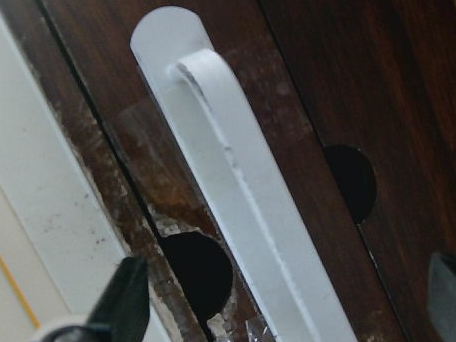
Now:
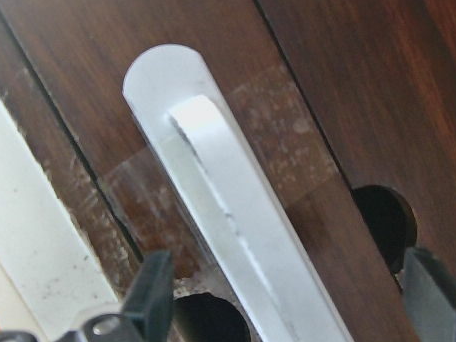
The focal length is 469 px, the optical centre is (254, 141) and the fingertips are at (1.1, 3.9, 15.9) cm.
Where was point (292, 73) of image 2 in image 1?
[277, 42]
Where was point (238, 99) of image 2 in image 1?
[230, 61]
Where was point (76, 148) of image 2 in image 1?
[85, 93]
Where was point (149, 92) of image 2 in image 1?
[154, 46]
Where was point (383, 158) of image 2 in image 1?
[350, 122]
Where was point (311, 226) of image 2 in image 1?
[288, 176]
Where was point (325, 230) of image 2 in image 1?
[300, 181]
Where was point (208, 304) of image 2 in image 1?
[197, 240]
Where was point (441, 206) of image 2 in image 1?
[397, 167]
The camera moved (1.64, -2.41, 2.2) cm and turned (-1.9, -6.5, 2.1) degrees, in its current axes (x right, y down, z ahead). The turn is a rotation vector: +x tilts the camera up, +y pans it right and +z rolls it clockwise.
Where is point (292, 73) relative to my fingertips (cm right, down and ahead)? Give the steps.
In image 1: (277, 42)
Lens distortion: small
Without the rotation = (277, 42) rotated by (1.9, 6.5, -2.1) degrees = (327, 23)
Disparity in y = 23 - 73 = -50 px
Pixels from centre = 23 - 141 = -118 px
Depth = (focal length · move down - pixels from centre · move ahead) / disparity = (469 · (-2.41) - (-118) · 2.2) / (-50) = (-1130.29 - (-259.6)) / (-50) = -870.69 / (-50) = 17.4 cm
Right of the camera = (x - centre x) · depth / focal length = (292 - 254) · 17.4 / 469 = 1.4 cm
Down from the camera = (y - centre y) · depth / focal length = (73 - 141) · 17.4 / 469 = -2.5 cm
From the fingertips = (right, down, depth) - fingertips = (1.4, -2.5, 17.4) - (1.1, 3.9, 15.9) = (0.3, -6.4, 1.5) cm
Between the fingers? no
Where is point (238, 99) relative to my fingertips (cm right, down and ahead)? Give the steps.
In image 1: (230, 61)
Lens distortion: small
Without the rotation = (230, 61) rotated by (1.9, 6.5, -2.1) degrees = (280, 45)
Disparity in y = 45 - 99 = -54 px
Pixels from centre = 45 - 141 = -96 px
Depth = (focal length · move down - pixels from centre · move ahead) / disparity = (469 · (-2.41) - (-96) · 2.2) / (-54) = (-1130.29 - (-211.2)) / (-54) = -919.09 / (-54) = 17.0 cm
Right of the camera = (x - centre x) · depth / focal length = (238 - 254) · 17.0 / 469 = -0.6 cm
Down from the camera = (y - centre y) · depth / focal length = (99 - 141) · 17.0 / 469 = -1.5 cm
From the fingertips = (right, down, depth) - fingertips = (-0.6, -1.5, 17.0) - (1.1, 3.9, 15.9) = (-1.7, -5.4, 1.1) cm
Between the fingers? no
